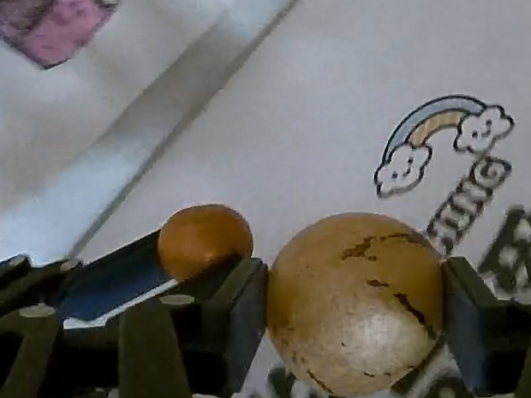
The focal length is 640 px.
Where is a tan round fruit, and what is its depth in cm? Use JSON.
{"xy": [354, 293], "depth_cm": 12.7}
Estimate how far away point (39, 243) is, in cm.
30.6
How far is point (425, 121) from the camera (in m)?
0.259
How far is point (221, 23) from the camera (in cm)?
33.0
